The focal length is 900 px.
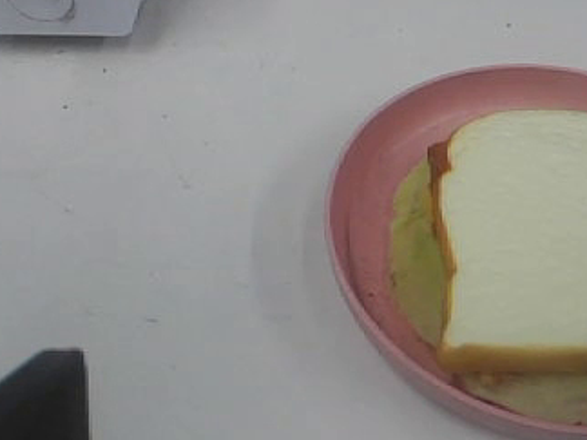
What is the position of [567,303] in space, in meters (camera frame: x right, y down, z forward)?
(0.110, 0.033, 0.359)

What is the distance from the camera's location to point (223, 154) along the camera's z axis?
0.48 metres

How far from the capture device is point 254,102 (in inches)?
20.03

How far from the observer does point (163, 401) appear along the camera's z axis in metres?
0.39

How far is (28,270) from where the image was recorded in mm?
441

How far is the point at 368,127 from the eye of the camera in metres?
0.45

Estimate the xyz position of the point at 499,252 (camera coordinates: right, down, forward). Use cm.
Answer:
(8.6, 1.4, 37.5)

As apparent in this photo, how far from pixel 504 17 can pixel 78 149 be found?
0.874ft

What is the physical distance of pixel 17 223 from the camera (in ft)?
1.51

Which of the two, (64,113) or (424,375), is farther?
(64,113)

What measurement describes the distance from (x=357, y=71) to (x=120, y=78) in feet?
0.45

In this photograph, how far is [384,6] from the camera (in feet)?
1.84

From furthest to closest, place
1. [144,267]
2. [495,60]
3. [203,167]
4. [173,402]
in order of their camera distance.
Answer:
[495,60] → [203,167] → [144,267] → [173,402]

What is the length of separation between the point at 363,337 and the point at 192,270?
3.49 inches

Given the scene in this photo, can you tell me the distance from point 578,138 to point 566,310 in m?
0.10

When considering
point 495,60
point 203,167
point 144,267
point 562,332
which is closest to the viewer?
point 562,332

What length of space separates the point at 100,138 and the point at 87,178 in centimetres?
2.9

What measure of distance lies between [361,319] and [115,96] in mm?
216

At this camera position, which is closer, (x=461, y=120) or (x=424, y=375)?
(x=424, y=375)

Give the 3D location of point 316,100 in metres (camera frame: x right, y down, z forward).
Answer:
(0.013, -0.068, 0.508)

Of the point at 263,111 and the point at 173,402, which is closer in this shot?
the point at 173,402

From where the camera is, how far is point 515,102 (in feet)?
1.56

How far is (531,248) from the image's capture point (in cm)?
37.5
